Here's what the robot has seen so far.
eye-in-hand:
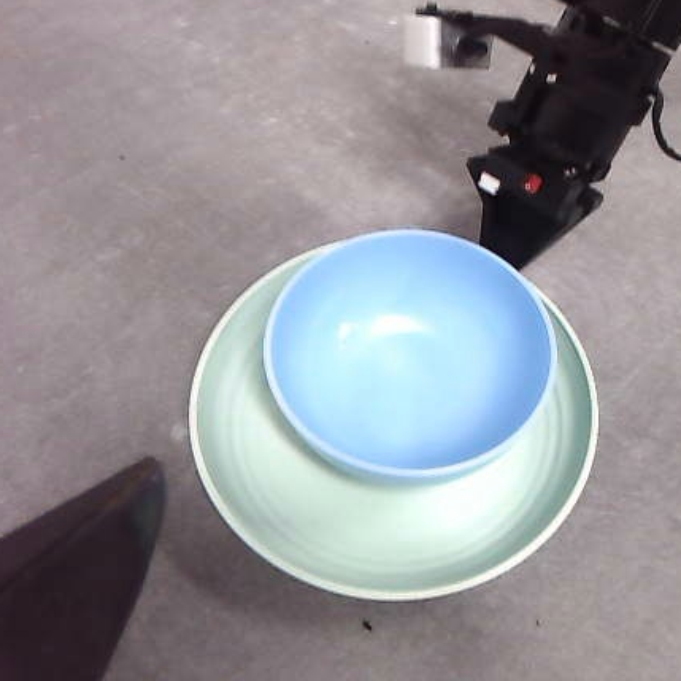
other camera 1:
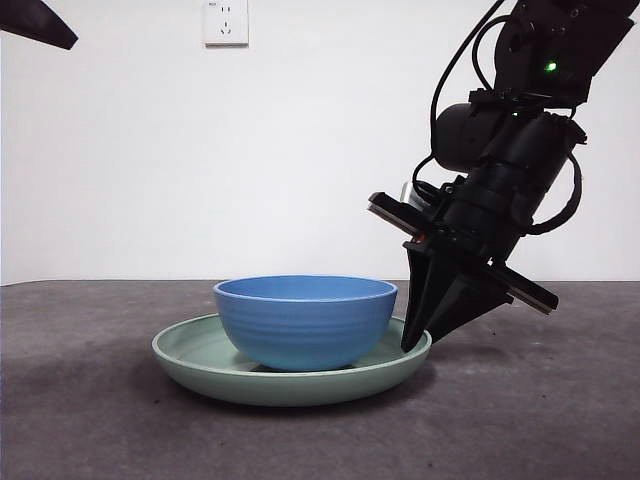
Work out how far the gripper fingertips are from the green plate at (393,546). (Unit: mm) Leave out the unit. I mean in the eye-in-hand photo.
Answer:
199
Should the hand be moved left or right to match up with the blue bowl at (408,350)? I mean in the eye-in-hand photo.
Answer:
left
